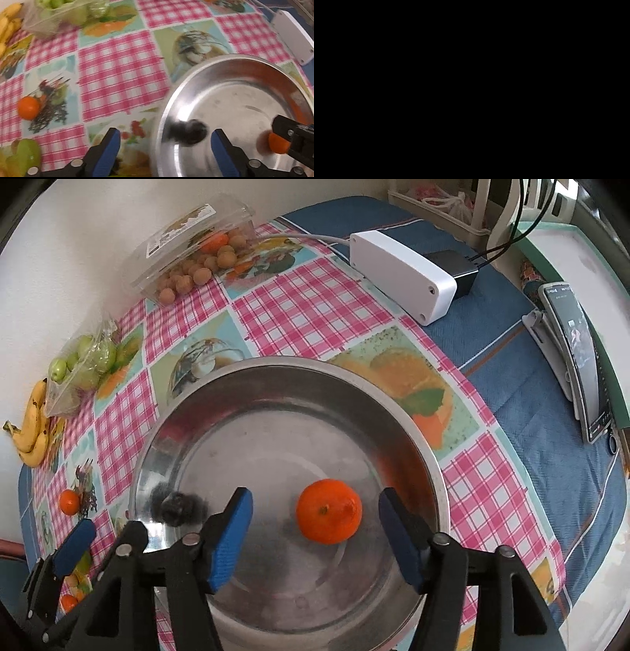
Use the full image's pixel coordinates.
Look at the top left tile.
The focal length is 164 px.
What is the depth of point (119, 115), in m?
0.19
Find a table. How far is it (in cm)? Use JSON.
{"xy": [119, 64], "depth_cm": 22.7}
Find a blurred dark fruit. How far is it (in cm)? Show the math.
Position in the image: (189, 131)
Edge pixels: (186, 121), (188, 146)
Size in the image = √((188 - 186)² + (146 - 121)²) = 25 px
True size ≈ 2.9 cm
Distance from the camera = focal length · true size / size in the image = 164 · 2.9 / 25 = 19.0 cm
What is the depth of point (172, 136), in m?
0.17
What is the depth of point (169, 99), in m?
0.17
